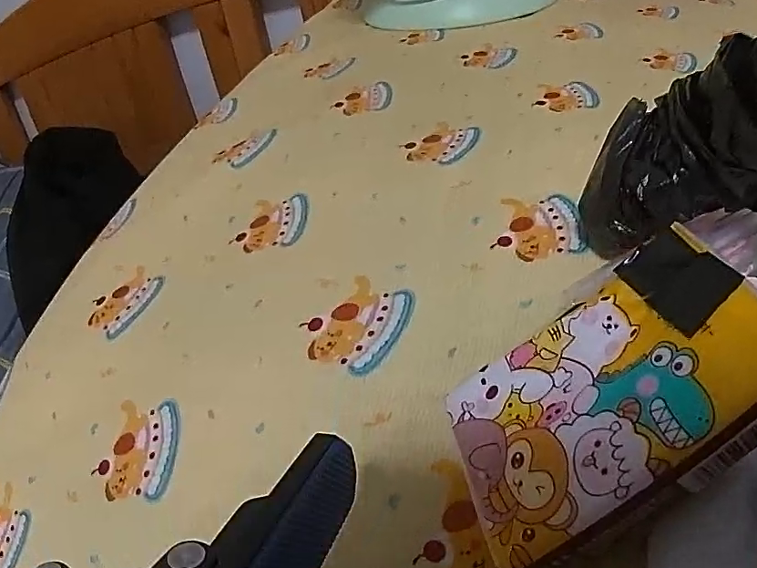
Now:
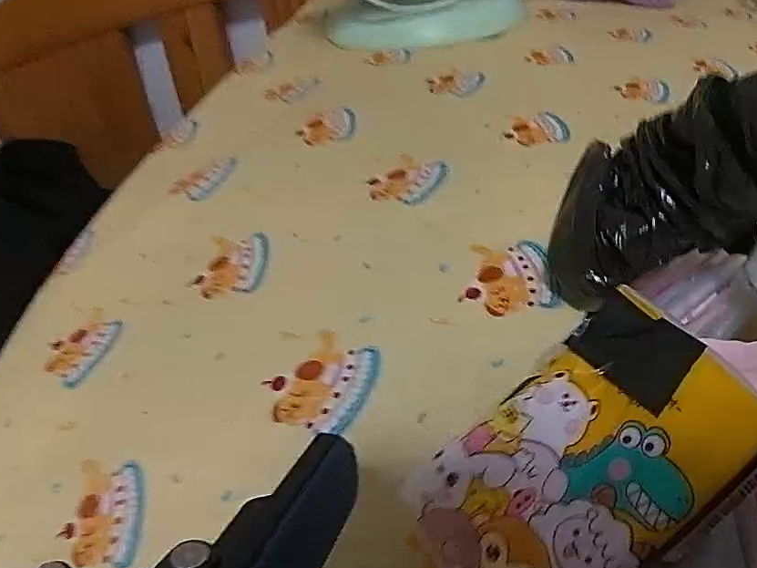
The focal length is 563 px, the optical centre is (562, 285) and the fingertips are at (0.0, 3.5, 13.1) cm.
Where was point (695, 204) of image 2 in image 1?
[713, 159]
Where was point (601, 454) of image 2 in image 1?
[632, 371]
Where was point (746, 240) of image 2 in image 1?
out of view
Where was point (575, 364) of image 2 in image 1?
[620, 290]
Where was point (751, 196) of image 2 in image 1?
out of view
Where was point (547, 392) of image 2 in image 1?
[592, 313]
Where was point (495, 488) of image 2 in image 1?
[530, 401]
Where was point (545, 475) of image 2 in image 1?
[578, 391]
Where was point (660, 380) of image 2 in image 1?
[697, 307]
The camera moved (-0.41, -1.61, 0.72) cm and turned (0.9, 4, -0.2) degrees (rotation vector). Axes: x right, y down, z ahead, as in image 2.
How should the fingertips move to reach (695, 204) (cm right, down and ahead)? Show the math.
Same point in image 1: (713, 159)
Lens distortion: too large to triangulate
Depth ≈ 15.3 cm
Right of the camera = (x − centre x) × depth ÷ focal length = (695 − 562) × 15.3 ÷ 563 = 3.6 cm
Down from the camera = (y − centre y) × depth ÷ focal length = (204 − 285) × 15.3 ÷ 563 = -2.2 cm
Offset = (right, down, depth) − fingertips = (3.6, -2.2, 15.3) − (0.0, 3.5, 13.1) = (3.6, -5.7, 2.2) cm
Between the fingers? no
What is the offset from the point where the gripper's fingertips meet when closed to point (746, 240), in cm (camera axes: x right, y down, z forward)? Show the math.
Same point in image 1: out of view, so can't triangulate
Depth ≈ 16.4 cm
Right of the camera ≈ 5.6 cm
Down from the camera ≈ -1.4 cm
Offset = (right, down, depth) − fingertips = (5.6, -1.4, 16.4) − (0.0, 3.5, 13.1) = (5.6, -4.9, 3.3) cm
Between the fingers? no
